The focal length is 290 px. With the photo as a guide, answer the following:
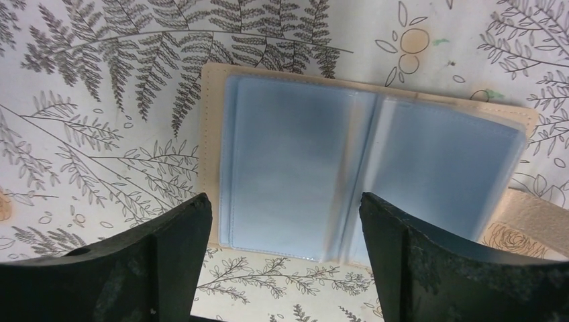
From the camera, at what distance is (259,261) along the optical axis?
0.593 ft

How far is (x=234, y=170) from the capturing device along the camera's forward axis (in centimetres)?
14.9

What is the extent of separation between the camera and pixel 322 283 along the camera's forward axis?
0.605 feet

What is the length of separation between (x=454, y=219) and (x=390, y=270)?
0.047 metres

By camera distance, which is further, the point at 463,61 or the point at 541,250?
the point at 541,250

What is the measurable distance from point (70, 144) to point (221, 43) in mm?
103

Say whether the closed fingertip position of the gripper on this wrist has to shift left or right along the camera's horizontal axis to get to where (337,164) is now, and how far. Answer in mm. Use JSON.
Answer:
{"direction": "right", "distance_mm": 26}

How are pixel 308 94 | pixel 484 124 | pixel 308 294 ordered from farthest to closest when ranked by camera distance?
1. pixel 308 294
2. pixel 308 94
3. pixel 484 124

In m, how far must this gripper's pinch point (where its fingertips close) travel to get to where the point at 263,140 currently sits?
0.033

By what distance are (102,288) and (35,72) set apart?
0.469ft

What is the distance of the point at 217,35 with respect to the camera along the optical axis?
0.136m

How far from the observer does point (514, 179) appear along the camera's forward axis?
0.152 meters

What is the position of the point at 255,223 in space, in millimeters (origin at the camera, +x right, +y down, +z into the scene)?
(-17, 32, 159)

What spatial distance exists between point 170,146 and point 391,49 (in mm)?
122

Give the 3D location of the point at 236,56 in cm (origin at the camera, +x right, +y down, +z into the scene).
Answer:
(-2.4, -5.2, 13.8)

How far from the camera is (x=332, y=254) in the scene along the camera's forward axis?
0.166m

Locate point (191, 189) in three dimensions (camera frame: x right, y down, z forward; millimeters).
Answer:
(-55, 14, 165)

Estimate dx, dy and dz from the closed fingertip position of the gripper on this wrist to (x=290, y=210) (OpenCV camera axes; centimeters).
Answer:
(0.3, 0.6, 0.5)

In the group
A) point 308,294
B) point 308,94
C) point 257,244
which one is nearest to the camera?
point 308,94

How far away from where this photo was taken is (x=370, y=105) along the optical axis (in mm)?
138

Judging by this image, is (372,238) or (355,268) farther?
(355,268)

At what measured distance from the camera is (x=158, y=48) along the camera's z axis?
0.456ft

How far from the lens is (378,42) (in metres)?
0.133

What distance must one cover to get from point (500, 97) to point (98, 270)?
0.561 ft

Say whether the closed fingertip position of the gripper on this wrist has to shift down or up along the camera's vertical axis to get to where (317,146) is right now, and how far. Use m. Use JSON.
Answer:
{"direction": "up", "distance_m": 0.027}

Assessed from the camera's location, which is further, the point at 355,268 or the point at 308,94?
the point at 355,268

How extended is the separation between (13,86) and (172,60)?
0.288ft
